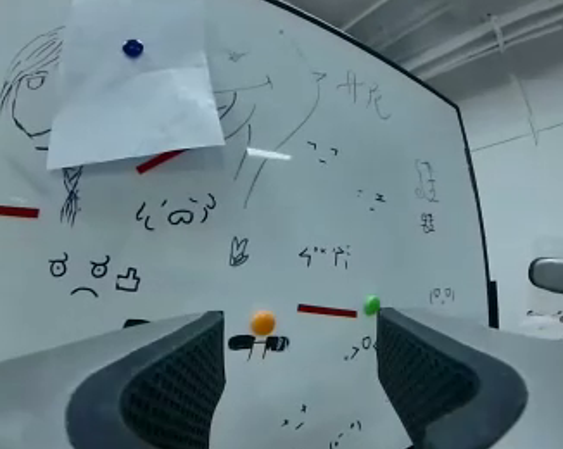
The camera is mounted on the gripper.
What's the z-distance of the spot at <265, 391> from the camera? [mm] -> 316 millimeters.
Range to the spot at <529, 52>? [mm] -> 1336 millimeters.
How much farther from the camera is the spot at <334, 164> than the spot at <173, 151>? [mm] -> 108 millimeters.
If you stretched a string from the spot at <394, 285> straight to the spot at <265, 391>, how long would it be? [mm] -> 273 millimeters.
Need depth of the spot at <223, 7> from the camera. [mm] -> 377 millimeters.
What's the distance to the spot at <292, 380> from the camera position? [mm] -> 334 millimeters.
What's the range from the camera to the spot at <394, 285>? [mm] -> 439 millimeters.
